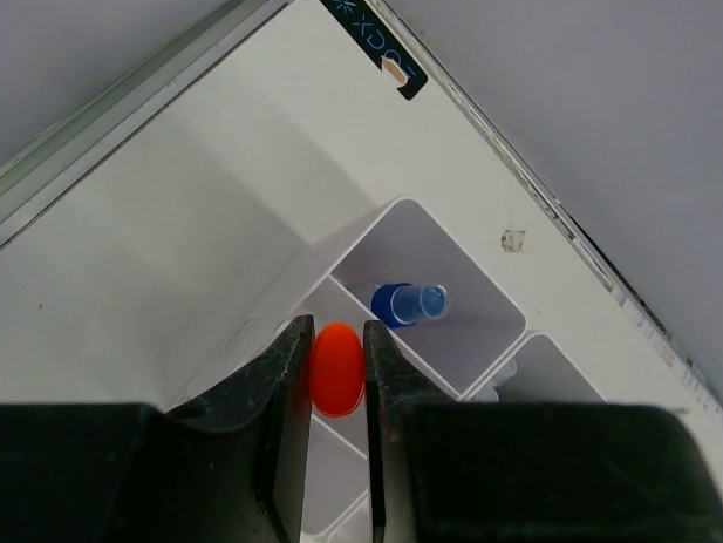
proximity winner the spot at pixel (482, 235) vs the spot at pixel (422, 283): spot at pixel (422, 283)
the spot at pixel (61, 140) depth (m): 0.275
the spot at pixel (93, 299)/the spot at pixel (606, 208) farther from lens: spot at pixel (606, 208)
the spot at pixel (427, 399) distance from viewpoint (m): 0.083
